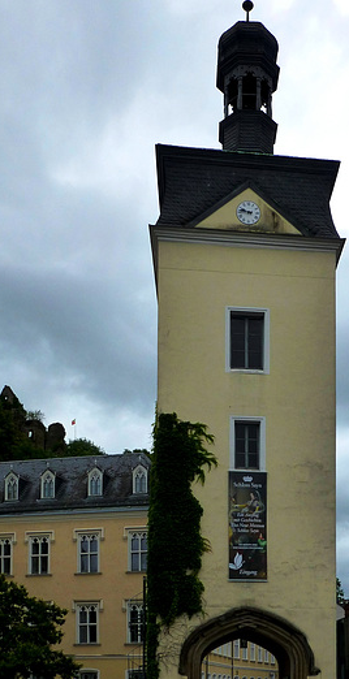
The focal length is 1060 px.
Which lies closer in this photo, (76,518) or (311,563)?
(311,563)

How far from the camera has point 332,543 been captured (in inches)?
1303

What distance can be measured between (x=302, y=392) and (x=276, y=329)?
2.23 meters

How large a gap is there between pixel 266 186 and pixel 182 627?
14.9 meters

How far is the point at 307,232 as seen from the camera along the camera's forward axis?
35595 mm

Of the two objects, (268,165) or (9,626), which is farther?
(9,626)

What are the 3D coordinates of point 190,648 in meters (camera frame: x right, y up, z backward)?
(0.48, -9.19, -31.57)

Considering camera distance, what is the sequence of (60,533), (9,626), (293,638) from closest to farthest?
(293,638) → (9,626) → (60,533)

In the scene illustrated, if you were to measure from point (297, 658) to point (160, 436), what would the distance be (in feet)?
25.9

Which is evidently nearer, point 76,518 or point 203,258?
point 203,258

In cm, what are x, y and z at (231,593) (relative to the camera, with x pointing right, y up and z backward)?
(172, -774, -3230)

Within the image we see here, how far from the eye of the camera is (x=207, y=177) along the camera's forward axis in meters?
36.3

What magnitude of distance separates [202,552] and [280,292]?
8.94 metres

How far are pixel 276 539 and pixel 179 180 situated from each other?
40.8 ft

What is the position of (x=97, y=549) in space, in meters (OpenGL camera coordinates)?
(-4.13, -11.20, -56.55)

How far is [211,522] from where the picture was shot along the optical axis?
108 ft

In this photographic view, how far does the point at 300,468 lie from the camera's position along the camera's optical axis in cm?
3371

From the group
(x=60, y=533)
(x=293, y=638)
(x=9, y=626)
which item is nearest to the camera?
(x=293, y=638)

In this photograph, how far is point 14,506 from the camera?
193ft

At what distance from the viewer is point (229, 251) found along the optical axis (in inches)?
1389

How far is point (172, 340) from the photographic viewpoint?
34313 mm

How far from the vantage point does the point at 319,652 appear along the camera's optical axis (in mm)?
32082

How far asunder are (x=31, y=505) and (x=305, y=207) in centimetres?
2894
